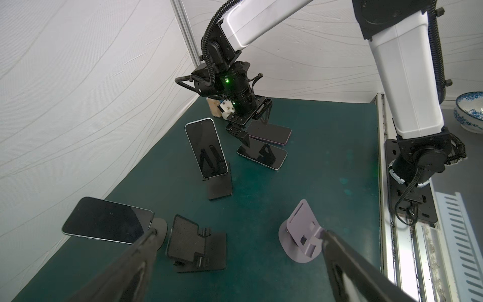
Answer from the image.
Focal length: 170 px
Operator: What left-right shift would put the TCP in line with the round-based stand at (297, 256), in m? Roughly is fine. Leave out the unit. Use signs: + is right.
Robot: +0.12
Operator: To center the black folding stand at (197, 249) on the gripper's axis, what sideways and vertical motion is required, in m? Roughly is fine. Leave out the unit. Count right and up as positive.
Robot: -0.08, -0.23
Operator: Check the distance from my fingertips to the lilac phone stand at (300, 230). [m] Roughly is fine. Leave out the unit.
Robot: 0.24
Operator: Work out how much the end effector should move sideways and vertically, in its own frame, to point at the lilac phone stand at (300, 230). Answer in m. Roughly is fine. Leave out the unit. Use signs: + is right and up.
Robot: +0.11, -0.17
